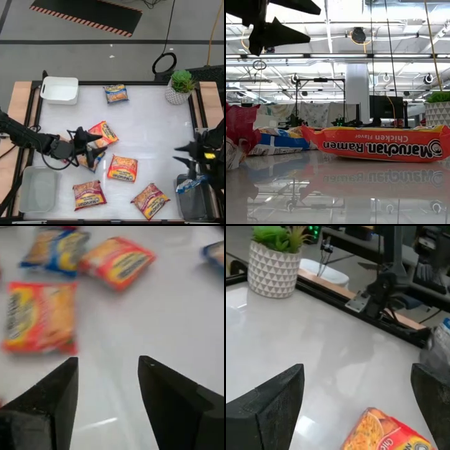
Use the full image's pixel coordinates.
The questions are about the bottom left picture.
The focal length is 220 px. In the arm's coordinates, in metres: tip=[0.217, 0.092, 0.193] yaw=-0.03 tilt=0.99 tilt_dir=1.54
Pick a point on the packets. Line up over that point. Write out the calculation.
Packets: at (41, 318)
Where the gripper would land: (95, 440)
Gap right in the picture: about -0.082 m
Gap up in the picture: about 0.170 m
Picture right, in the arm's axes = (cos(yaw), sin(yaw)) = (cos(-0.03), sin(-0.03)) = (1.000, -0.030)
Picture up, in the arm's axes = (-sin(yaw), cos(yaw)) = (0.030, 1.000)
Move = gap right * picture right + gap up * picture up = -0.082 * (1.000, -0.030) + 0.170 * (0.030, 1.000) = (-0.077, 0.172) m
Goal = tip + move = (0.217, 0.092) + (-0.077, 0.172) = (0.140, 0.264) m
Length of the move = sqrt((-0.077)^2 + 0.172^2) = 0.188 m
Lined up before moving (within 0.02 m)? 0.188 >= 0.02, so no
